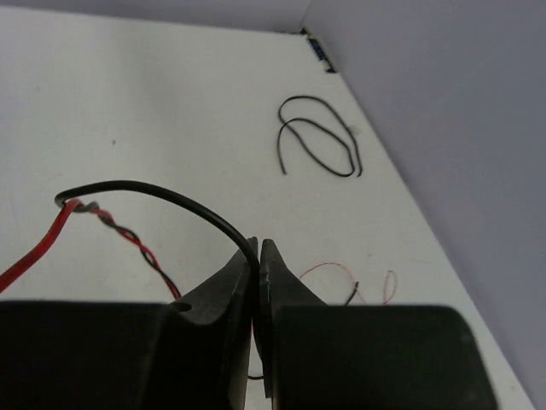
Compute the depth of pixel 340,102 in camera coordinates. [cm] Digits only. 64.3
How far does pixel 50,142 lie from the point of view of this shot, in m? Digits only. 0.393
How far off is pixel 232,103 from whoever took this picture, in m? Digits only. 0.533
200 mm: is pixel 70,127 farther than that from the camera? Yes
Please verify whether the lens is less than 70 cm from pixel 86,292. Yes
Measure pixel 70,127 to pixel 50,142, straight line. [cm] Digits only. 3.1
